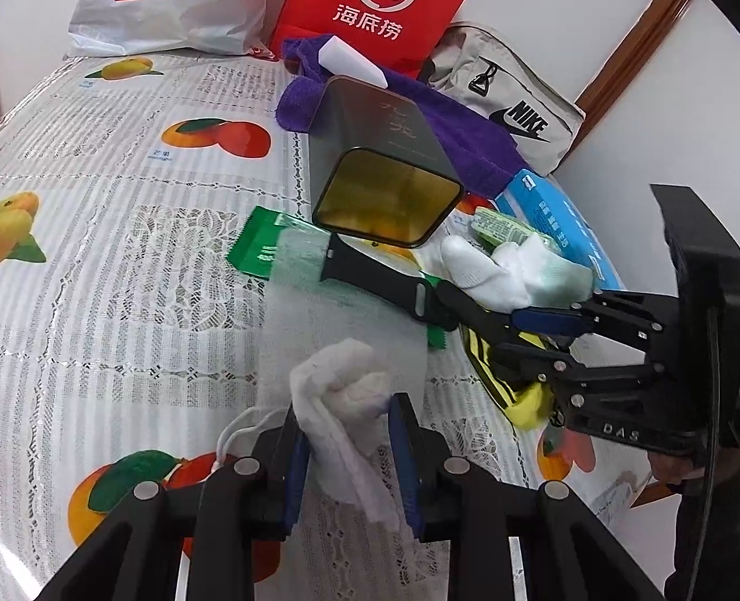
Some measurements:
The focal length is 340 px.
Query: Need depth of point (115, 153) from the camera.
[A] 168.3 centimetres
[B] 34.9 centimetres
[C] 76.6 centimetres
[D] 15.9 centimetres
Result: D
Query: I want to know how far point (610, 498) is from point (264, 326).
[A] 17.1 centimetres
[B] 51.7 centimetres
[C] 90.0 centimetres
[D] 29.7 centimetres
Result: D
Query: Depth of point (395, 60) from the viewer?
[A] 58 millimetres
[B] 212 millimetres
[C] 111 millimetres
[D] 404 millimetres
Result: D
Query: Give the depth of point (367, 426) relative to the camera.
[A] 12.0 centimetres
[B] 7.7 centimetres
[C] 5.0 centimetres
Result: A
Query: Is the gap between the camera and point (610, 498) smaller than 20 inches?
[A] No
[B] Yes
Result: B
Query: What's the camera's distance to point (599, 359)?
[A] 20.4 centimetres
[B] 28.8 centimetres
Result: B
